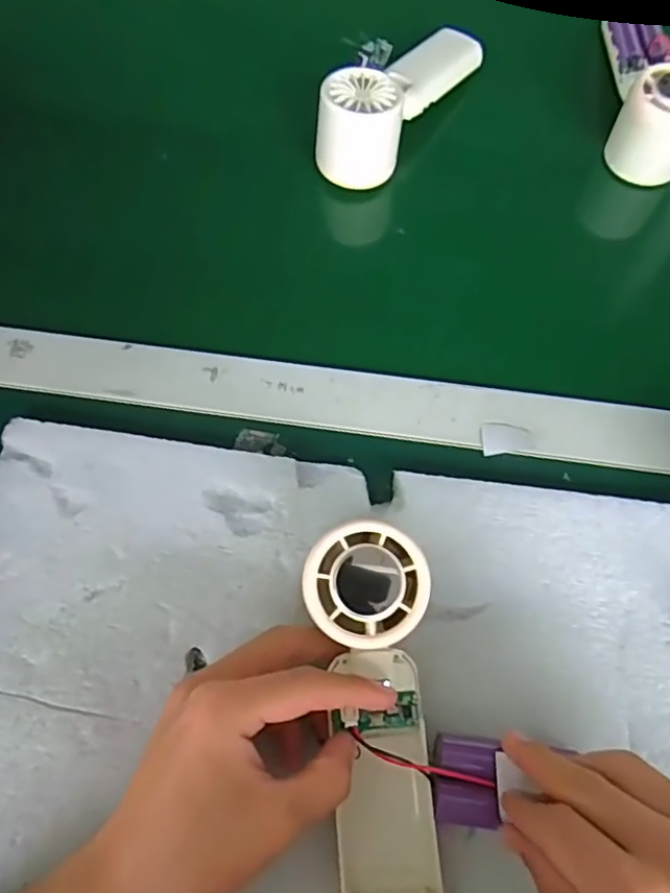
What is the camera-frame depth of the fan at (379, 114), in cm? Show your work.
Edges: (449, 27), (326, 180)
Actual span across the view ≈ 14.0 cm
Span in the image = √((449 - 326)² + (180 - 27)²) = 196 px
Focal length ≈ 600 px
Depth = focal length · actual span / span in the image = 600 · 14.0 / 196 = 42.9 cm
